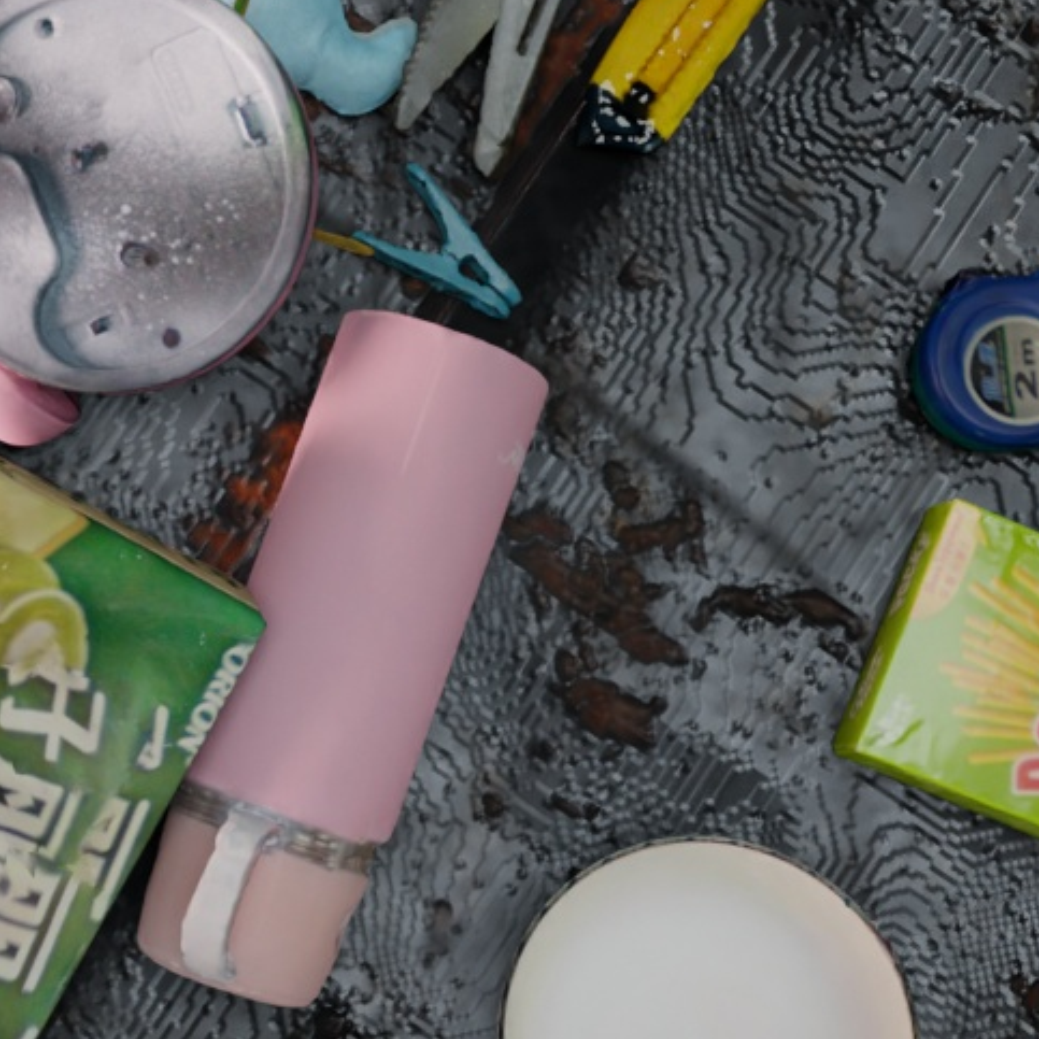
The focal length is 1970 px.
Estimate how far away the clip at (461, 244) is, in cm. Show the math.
Opposite edges: (407, 163), (505, 318)
Real size across the line of sight ≈ 5.7 cm
Size in the image = √((505 − 407)² + (318 − 163)²) = 183 px
Distance from the camera = focal length × real size / size in the image = 1970 × 5.7 / 183 = 61.4 cm
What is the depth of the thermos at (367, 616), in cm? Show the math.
Opposite edges: (459, 330), (223, 992)
Real size across the line of sight ≈ 20.3 cm
Size in the image = √((459 − 223)² + (992 − 330)²) = 703 px
Distance from the camera = focal length × real size / size in the image = 1970 × 20.3 / 703 = 56.9 cm
